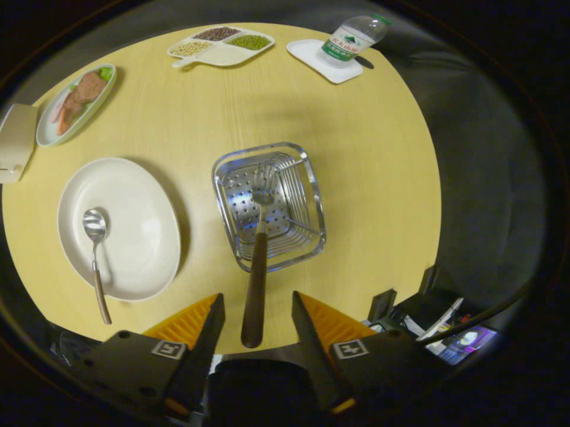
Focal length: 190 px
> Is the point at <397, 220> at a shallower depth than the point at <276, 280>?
no
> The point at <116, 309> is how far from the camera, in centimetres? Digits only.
18.9
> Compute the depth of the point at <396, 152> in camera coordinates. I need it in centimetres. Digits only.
30.6
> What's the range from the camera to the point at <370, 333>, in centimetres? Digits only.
7.8
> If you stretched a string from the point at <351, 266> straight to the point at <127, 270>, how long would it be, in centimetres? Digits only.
33.9
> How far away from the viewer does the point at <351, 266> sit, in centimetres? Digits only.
29.0
